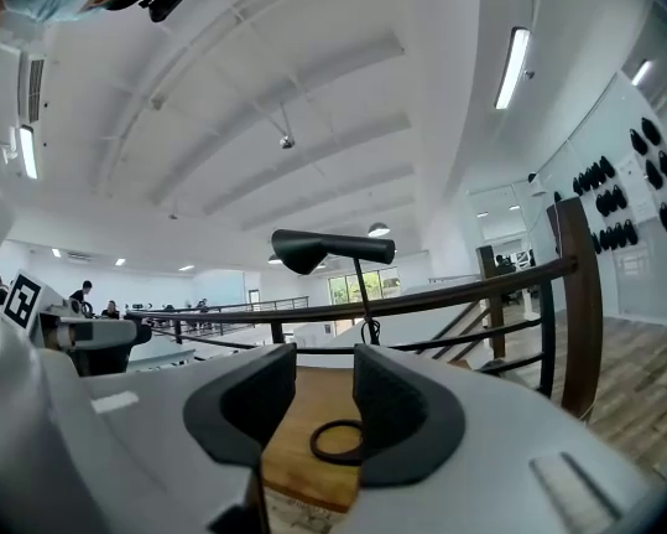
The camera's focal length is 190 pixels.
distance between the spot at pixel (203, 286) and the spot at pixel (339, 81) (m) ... 7.51
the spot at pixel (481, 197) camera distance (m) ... 3.09
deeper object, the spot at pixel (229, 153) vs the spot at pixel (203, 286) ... spot at pixel (203, 286)
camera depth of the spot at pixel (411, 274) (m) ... 6.93
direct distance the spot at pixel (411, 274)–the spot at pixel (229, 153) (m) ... 6.87
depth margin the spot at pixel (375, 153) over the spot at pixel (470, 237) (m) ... 0.88
